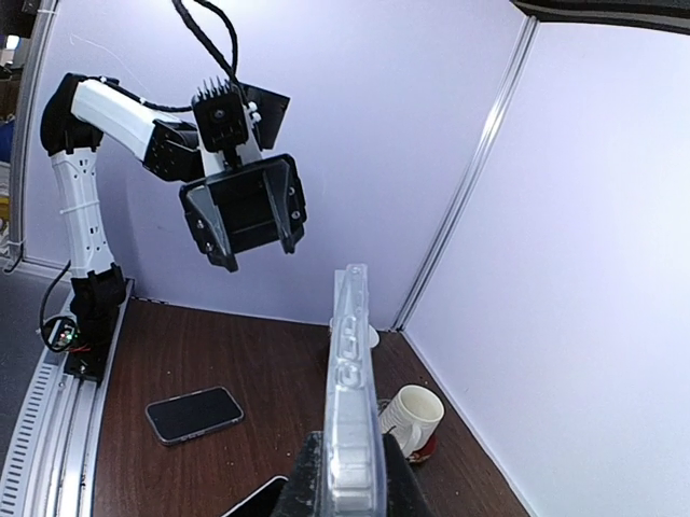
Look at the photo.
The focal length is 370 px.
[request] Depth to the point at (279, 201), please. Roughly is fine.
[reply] 25 centimetres
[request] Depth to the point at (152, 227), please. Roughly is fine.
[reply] 68 centimetres
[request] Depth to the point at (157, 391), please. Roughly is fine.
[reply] 51 centimetres
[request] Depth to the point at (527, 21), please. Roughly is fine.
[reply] 74 centimetres
